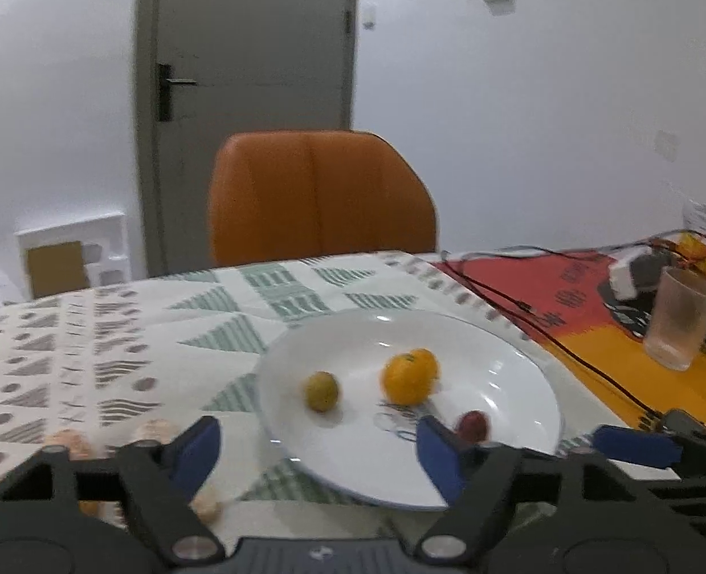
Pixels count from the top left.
Tell me the distance from the camera to the white plate @ <507, 359>. Use mm.
About 313 mm
Looking at this photo, is the plastic cup @ <681, 316> or the yellow-green fruit @ <322, 391> farther from where the picture was taken?
The plastic cup
depth from camera for the spot at <374, 208>
Use mm.
About 851 mm
What distance separates the spot at <572, 106> from the camera in mm?
About 803 mm
Tell me which of the orange chair @ <319, 196> and the dark red fruit @ <472, 426> is more distant from the lens.
The orange chair
Let me know the depth of the spot at <191, 293>. Use mm.
About 443 mm
Camera distance of the spot at <34, 102> in mm?
About 1120 mm
Say whether the spot at <219, 229> is located less than 1000 mm from the camera that shot this. (yes/no)
Yes
